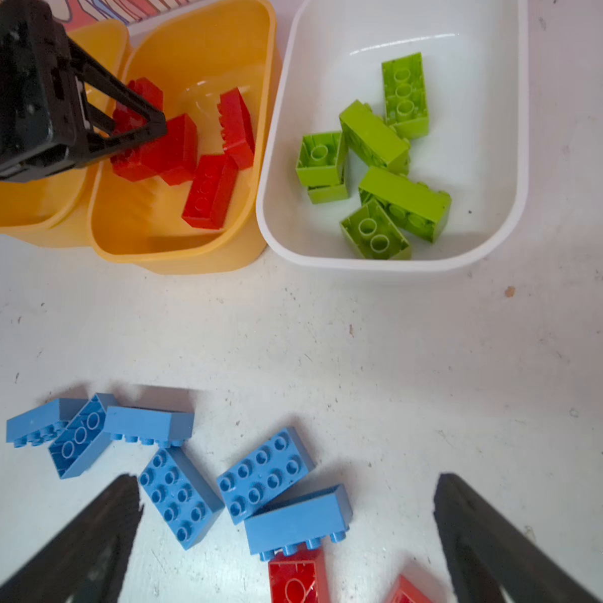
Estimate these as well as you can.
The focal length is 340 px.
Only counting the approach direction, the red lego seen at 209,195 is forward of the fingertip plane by 25.7 centimeters.
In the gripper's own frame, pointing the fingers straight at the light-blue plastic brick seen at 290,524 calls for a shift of 0.6 centimeters to the right and 12.4 centimeters down.
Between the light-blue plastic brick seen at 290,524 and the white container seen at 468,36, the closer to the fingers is the light-blue plastic brick.
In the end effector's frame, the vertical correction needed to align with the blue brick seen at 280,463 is 11.2 centimeters down.
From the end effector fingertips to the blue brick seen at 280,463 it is 14.9 centimeters.
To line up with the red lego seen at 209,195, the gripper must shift left.
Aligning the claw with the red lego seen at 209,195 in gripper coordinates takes 6.4 centimeters to the left and 2.7 centimeters up.
